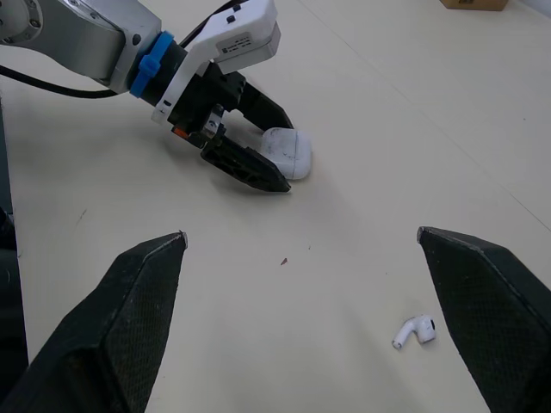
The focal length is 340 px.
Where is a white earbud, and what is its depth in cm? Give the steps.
Location: (422, 324)
Endpoints: (395, 336), (434, 326)
Apparent size = sqrt((434 - 395)^2 + (336 - 326)^2) = 40 px
True size: about 2.8 cm
Depth = focal length * true size / apparent size = 340 * 2.8 / 40 = 23.8 cm
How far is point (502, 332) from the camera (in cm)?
6.6
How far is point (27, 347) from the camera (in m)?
0.20
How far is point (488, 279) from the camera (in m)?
0.07
